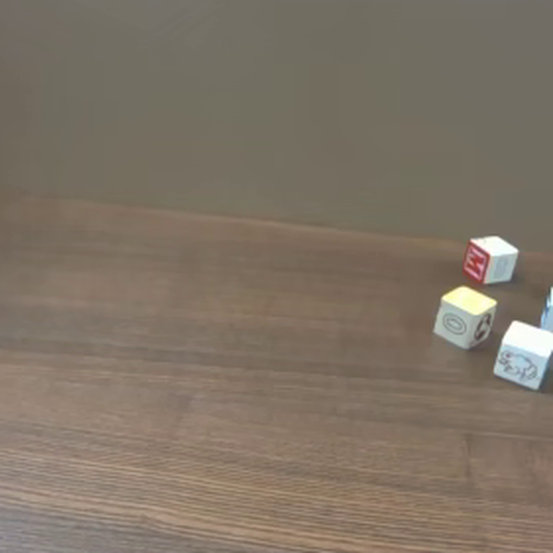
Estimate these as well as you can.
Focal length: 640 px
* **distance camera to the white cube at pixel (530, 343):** 41 cm
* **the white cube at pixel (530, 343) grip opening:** 3 cm
